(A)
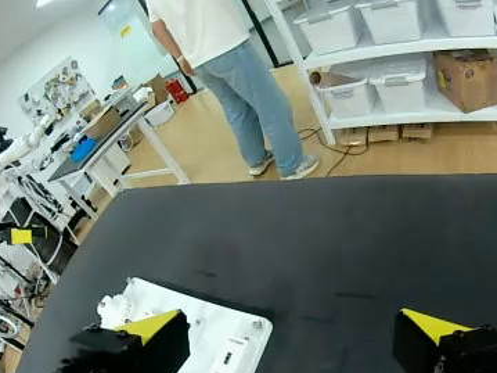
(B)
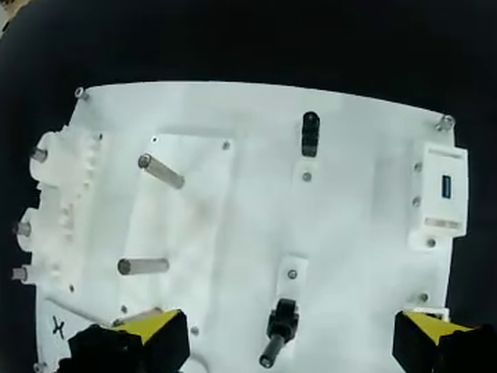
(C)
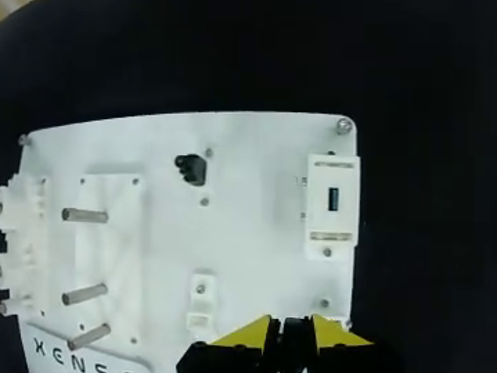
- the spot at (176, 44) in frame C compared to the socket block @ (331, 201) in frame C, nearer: socket block @ (331, 201) in frame C
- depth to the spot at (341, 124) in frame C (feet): 0.6
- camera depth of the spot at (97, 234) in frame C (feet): 0.6
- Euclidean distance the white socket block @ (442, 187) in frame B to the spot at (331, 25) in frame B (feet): 0.5
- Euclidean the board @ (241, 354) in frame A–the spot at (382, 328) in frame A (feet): 0.5
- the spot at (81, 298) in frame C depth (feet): 0.5
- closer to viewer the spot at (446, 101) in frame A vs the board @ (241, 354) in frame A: board @ (241, 354) in frame A
